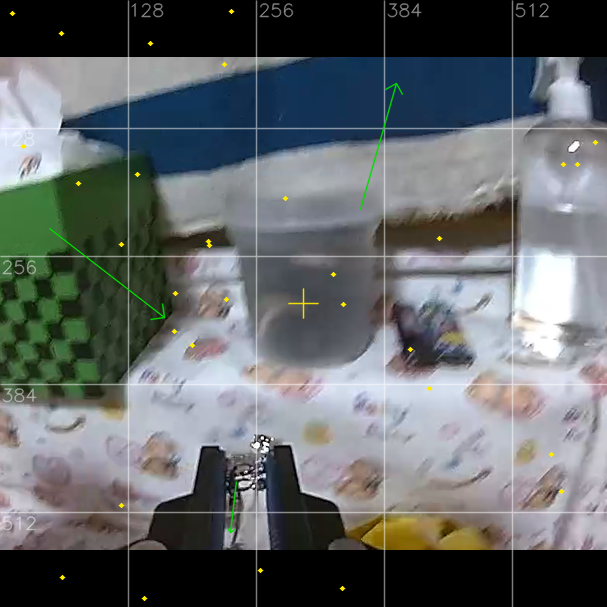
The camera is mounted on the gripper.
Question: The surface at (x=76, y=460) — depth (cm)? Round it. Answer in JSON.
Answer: {"estimate_cm": 30}

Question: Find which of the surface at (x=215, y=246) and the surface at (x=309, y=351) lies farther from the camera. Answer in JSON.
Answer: {"estimate": "surface at (x=215, y=246)"}

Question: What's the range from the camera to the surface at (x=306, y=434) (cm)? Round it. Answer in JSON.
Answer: {"estimate_cm": 28}

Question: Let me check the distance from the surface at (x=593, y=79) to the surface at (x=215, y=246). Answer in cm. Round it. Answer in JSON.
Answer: {"estimate_cm": 30}

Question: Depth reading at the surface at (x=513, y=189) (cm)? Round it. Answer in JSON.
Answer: {"estimate_cm": 29}

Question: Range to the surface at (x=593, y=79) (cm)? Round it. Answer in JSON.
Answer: {"estimate_cm": 23}

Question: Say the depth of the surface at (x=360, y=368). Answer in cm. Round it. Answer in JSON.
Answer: {"estimate_cm": 28}

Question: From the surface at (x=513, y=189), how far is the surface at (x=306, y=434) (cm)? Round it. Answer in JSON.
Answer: {"estimate_cm": 21}

